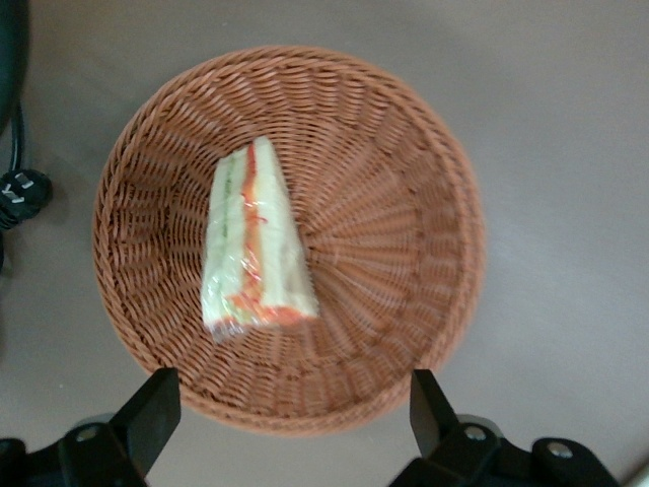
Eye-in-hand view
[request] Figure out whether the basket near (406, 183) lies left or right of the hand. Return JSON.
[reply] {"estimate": "right"}
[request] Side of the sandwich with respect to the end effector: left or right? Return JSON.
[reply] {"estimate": "left"}
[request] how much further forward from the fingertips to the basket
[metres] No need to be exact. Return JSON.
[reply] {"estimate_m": 0.17}
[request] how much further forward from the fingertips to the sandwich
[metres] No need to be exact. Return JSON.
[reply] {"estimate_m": 0.08}
